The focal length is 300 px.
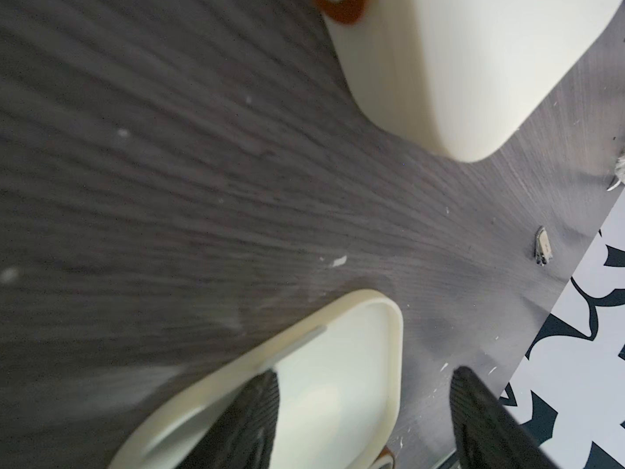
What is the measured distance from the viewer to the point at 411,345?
6.72 inches

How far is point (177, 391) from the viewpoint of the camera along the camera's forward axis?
86mm

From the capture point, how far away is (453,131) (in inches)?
2.28

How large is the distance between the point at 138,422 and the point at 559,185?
0.297 metres

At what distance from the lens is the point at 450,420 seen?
13.66 inches

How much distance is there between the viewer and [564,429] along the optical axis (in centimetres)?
56.4

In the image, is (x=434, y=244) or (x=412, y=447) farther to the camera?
(x=412, y=447)

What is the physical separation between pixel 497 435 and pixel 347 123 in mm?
78

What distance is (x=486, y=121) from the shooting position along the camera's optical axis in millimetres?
62

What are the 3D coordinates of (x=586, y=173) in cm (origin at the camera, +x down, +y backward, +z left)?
(-5.8, -26.3, -28.3)

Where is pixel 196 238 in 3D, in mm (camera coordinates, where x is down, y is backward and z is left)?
(1, -69, 25)

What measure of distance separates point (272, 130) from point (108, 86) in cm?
2.8

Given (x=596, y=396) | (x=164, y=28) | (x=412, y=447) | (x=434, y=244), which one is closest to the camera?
(x=164, y=28)

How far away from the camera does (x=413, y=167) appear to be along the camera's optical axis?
0.100 meters

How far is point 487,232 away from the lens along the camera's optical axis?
16.8 cm

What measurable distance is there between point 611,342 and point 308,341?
0.772m

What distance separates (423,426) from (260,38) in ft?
1.059

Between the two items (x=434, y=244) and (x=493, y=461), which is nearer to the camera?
(x=493, y=461)

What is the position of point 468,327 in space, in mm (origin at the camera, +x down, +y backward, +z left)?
(72, -230, -129)

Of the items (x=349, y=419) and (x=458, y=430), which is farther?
(x=349, y=419)

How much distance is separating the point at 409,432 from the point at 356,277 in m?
0.218

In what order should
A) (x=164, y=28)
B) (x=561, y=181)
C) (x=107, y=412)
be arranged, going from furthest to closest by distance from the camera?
(x=561, y=181) → (x=107, y=412) → (x=164, y=28)

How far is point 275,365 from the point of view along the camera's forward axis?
9.7 cm
